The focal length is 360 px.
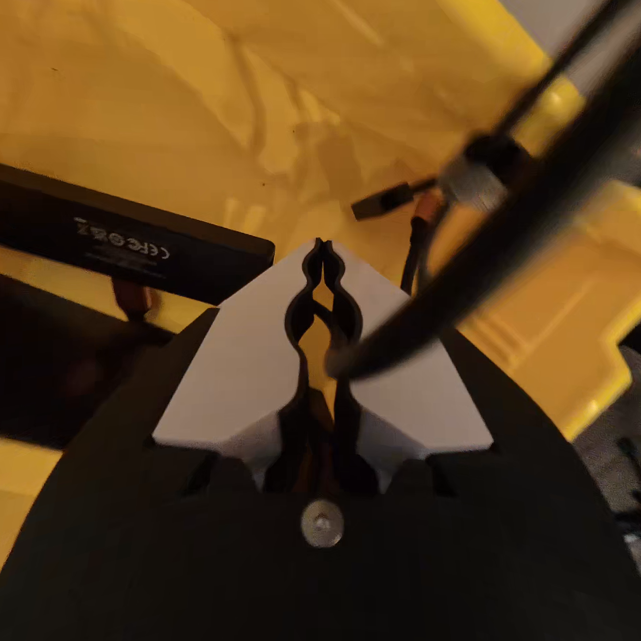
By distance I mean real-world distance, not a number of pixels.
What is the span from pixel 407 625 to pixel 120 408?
58 millimetres

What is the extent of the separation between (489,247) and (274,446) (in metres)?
0.05

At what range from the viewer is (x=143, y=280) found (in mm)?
154

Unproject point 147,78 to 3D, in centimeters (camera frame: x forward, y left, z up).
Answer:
(12.5, 6.6, 9.3)

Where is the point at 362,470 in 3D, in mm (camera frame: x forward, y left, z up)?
(137, -15, -53)

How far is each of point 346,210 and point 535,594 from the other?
149 mm

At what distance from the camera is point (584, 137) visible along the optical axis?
3.7 centimetres

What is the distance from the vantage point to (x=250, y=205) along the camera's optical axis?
0.16 m

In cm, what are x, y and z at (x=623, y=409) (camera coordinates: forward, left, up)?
(154.4, -126.5, -35.7)

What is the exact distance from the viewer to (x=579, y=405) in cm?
11.4

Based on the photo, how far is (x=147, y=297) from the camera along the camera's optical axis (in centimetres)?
16.4

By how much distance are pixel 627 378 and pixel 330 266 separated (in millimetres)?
96

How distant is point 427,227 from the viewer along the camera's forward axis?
134 millimetres

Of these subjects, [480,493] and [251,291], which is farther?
[251,291]

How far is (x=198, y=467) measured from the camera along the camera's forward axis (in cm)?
6.4

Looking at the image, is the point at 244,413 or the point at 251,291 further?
the point at 251,291

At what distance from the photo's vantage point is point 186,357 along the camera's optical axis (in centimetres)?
8.2

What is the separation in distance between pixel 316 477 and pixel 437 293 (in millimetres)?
133

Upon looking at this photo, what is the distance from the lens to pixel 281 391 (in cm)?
7.5

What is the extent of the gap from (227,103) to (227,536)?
146mm
